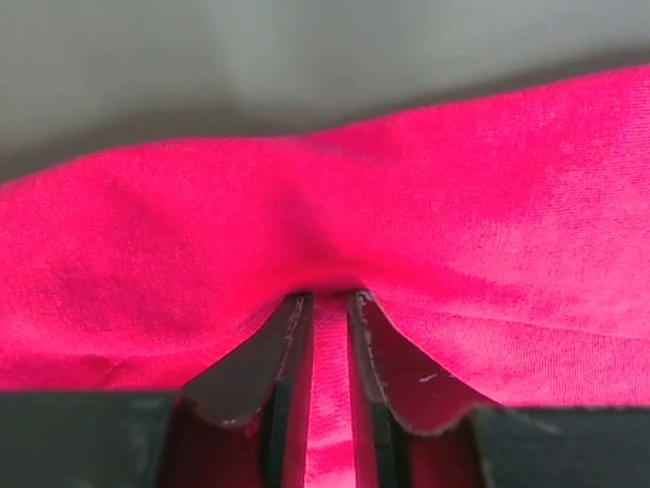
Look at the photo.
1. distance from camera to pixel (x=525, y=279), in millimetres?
Approximately 144 mm.
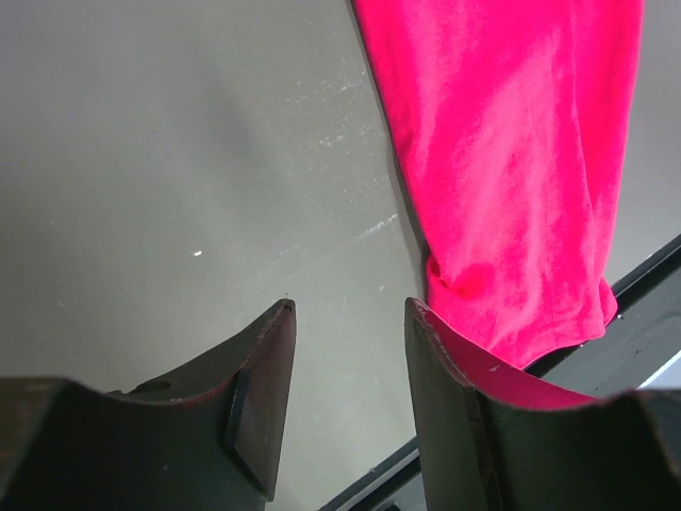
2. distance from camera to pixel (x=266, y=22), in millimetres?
Approximately 199 mm.
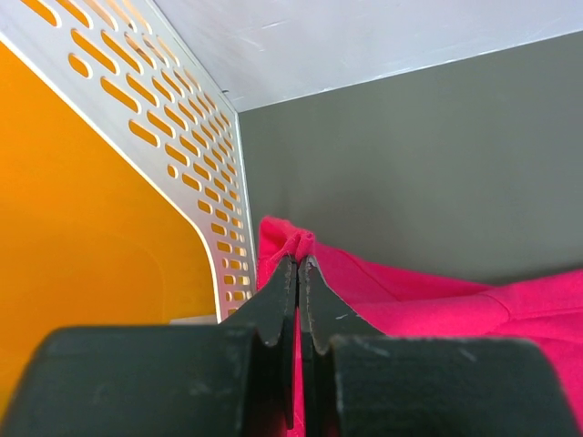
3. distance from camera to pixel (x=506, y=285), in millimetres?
Approximately 274 mm.
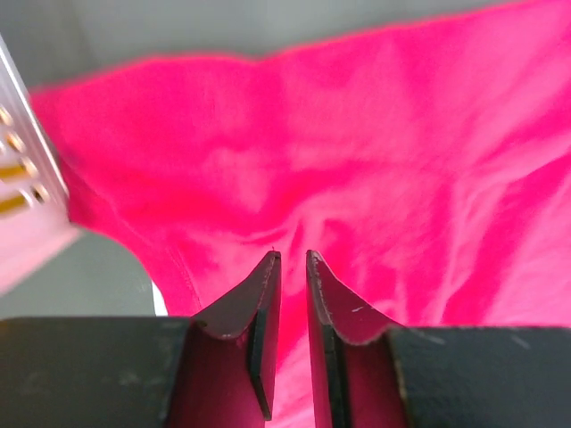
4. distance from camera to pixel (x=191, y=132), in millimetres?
Approximately 185 mm.
